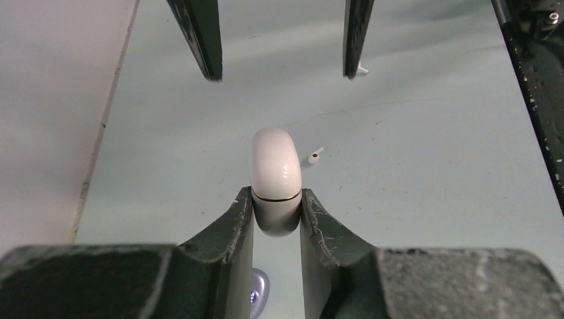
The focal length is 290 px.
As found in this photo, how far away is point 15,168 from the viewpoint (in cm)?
44.4

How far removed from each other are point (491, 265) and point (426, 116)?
1.350ft

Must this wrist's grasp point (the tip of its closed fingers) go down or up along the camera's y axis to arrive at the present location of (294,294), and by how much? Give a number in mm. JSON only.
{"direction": "down", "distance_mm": 152}

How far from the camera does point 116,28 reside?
2.151 ft

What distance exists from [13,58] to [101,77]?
0.157 meters

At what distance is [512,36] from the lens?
40.1 centimetres

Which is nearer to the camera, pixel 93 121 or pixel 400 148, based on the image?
pixel 400 148

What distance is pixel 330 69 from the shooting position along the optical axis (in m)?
0.469

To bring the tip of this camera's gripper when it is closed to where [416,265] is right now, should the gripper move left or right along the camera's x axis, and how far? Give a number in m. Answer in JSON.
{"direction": "right", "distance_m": 0.017}

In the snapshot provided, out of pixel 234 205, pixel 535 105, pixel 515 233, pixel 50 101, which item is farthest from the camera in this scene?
pixel 50 101

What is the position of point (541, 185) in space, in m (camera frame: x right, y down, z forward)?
(0.301, 0.030, 0.331)

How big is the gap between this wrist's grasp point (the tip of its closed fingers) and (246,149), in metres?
0.318

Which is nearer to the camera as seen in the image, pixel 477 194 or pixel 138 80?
pixel 477 194

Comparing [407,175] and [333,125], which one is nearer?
[407,175]

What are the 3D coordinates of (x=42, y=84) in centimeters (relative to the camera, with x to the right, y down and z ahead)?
(-42.0, -13.1, 49.3)

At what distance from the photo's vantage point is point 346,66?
0.130m

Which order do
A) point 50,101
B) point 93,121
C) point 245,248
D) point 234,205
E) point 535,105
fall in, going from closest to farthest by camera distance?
point 245,248 → point 234,205 → point 535,105 → point 50,101 → point 93,121

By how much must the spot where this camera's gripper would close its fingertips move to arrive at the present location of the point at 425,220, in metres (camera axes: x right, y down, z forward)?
(0.176, 0.056, 0.203)

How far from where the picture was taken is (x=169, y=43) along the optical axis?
608 millimetres

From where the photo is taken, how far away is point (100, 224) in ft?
1.611

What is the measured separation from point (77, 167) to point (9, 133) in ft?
0.382

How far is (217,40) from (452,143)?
34.8 centimetres

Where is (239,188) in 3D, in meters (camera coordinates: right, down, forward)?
(-0.069, 0.044, 0.438)

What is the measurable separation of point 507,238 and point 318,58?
36.6cm

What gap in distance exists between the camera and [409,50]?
442 millimetres

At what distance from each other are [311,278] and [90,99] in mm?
659

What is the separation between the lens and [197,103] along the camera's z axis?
52.5 cm
